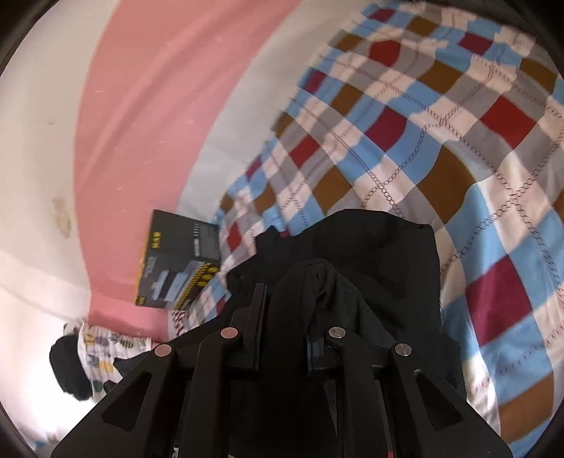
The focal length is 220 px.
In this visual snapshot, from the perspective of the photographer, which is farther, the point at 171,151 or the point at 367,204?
the point at 171,151

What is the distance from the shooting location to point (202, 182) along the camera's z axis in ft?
2.139

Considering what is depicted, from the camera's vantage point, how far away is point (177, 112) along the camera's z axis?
0.468 m

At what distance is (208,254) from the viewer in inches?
25.38

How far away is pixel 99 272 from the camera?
2.830 feet

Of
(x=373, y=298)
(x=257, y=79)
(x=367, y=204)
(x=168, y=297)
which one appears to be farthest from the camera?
(x=168, y=297)

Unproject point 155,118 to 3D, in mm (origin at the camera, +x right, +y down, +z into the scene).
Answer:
(-346, -327, 462)

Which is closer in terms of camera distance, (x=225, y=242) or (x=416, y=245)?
(x=416, y=245)

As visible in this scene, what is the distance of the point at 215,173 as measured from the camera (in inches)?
25.27

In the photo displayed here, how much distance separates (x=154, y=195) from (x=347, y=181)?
0.624 m

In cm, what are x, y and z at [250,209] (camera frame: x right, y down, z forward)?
(-7.9, -7.3, 55.5)

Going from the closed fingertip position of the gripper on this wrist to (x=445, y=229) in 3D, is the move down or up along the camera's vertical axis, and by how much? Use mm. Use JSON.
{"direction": "up", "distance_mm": 45}

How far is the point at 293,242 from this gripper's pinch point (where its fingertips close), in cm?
20.2

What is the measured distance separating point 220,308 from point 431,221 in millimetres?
567

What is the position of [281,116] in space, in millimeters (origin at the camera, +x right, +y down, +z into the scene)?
(1, -334, 534)

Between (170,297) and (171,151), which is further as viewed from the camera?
(170,297)

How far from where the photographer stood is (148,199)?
0.650m

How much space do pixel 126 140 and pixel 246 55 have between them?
1.372 feet

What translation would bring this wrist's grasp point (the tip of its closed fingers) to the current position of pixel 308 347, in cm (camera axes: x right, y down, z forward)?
(0.9, 0.5, -5.6)

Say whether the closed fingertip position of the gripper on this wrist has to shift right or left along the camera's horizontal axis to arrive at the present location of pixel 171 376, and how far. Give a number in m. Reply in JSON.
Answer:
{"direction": "left", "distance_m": 0.038}

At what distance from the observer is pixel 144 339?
2.885 ft

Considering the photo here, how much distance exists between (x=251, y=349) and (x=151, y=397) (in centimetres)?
4.1

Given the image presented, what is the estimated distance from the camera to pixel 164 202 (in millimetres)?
676

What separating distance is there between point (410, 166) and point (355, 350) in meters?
0.263

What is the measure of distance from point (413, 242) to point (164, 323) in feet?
4.940

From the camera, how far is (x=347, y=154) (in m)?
0.343

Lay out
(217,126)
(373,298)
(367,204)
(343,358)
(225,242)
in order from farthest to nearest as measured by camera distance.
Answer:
(225,242) → (217,126) → (367,204) → (373,298) → (343,358)
